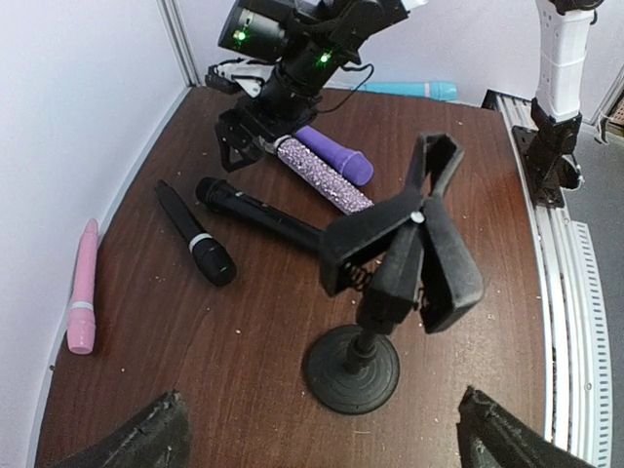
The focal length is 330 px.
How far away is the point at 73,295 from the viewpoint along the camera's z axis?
392mm

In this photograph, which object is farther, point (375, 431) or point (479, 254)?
point (479, 254)

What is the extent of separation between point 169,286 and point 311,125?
37.2cm

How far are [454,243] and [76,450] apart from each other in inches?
20.84

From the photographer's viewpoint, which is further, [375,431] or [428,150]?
[375,431]

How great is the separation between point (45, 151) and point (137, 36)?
0.31 meters

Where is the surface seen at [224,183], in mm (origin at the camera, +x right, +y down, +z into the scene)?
(-143, -90, 471)

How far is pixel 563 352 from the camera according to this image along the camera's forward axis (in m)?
0.35

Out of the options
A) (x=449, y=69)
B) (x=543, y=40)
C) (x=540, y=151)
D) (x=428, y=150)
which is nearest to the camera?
(x=428, y=150)

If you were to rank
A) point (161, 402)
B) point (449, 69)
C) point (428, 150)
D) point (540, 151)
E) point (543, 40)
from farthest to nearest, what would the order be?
point (449, 69) → point (540, 151) → point (543, 40) → point (428, 150) → point (161, 402)

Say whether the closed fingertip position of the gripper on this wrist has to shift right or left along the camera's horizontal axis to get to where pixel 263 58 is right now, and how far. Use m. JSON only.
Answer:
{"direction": "left", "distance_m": 0.056}

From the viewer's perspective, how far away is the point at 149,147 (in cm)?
58.6

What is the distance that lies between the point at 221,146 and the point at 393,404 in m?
0.37

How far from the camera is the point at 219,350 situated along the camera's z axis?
38.7cm

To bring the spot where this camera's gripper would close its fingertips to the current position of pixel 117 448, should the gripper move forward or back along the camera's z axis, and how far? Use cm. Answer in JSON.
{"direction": "back", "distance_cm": 3.7}

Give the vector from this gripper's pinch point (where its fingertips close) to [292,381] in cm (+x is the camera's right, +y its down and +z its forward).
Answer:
(-3.4, 11.1, 27.3)

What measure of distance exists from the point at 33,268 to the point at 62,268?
0.201 ft

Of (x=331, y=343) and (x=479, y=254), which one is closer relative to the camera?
(x=331, y=343)

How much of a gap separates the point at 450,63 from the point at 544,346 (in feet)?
1.90

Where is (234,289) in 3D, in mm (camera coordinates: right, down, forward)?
(-115, 61, 427)

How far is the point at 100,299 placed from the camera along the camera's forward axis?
0.42 m

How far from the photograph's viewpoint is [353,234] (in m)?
0.10

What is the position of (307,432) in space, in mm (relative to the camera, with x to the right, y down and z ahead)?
(-15, 217, 335)

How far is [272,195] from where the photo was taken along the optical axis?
1.646 feet

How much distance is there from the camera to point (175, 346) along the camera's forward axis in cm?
39.0

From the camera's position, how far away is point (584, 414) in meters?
0.30

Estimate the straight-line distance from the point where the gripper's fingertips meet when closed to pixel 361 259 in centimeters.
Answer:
5.0
